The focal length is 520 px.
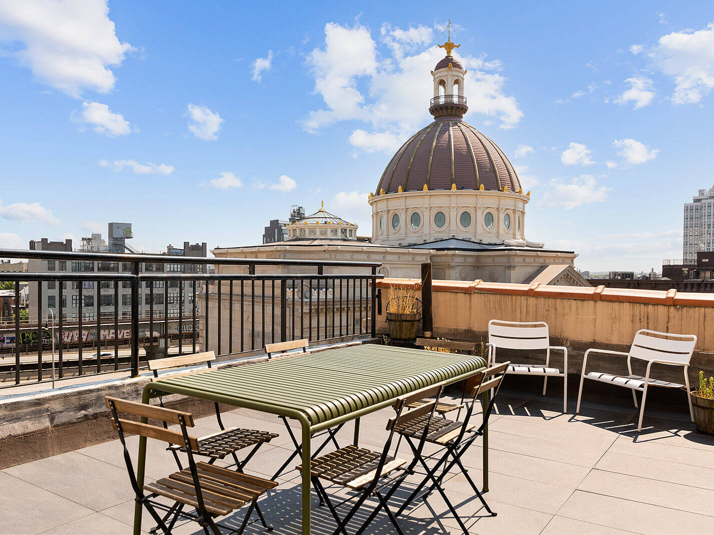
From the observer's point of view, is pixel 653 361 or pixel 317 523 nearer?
pixel 317 523

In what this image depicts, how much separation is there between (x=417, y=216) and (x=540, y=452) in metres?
53.8

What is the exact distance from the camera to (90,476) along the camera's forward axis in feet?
12.3

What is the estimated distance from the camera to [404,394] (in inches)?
117

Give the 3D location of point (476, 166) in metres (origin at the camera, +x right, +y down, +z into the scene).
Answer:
(13.20, -11.17, 58.03)

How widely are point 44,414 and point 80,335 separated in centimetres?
66

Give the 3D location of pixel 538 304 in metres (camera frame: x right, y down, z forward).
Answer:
(2.31, 0.47, 6.71)

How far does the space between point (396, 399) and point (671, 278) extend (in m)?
56.1

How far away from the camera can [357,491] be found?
353 cm

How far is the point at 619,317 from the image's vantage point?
6192 millimetres

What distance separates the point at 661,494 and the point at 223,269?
44291 mm

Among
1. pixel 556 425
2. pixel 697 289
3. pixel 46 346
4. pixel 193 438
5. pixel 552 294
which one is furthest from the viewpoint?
pixel 46 346

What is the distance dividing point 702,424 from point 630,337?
131 centimetres

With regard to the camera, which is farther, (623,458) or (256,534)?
(623,458)

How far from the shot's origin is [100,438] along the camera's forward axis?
441 cm

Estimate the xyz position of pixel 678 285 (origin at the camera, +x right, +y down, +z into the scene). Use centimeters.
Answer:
(2502, 140, 4120)

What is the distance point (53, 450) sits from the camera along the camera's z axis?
13.4 ft

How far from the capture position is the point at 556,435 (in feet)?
16.4

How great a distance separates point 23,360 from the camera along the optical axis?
47.9m

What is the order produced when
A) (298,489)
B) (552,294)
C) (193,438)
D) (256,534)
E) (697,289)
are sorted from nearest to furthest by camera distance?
1. (193,438)
2. (256,534)
3. (298,489)
4. (552,294)
5. (697,289)

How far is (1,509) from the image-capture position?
3204mm

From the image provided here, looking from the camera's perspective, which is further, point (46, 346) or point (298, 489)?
point (46, 346)

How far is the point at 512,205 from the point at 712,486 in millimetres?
57929
